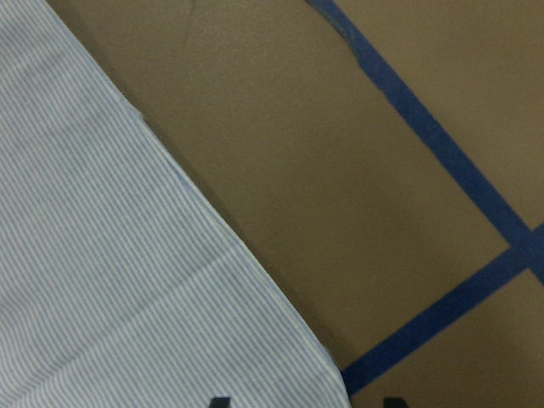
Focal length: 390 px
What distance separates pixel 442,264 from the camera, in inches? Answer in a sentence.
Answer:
Pixel 442,264 appears at a camera distance of 6.2in.
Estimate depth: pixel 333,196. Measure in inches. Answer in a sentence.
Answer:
The estimated depth of pixel 333,196 from the camera is 6.5in.
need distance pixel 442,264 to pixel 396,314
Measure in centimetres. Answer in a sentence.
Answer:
Measured in 3D, the distance from pixel 442,264 to pixel 396,314 is 2.7cm.
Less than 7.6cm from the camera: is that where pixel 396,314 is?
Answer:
No
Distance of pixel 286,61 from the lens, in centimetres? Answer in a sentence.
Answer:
Relative to the camera, pixel 286,61 sits at a depth of 17.4cm.
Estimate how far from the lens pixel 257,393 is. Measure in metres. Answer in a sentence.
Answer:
Measured from the camera, pixel 257,393 is 0.157m away.
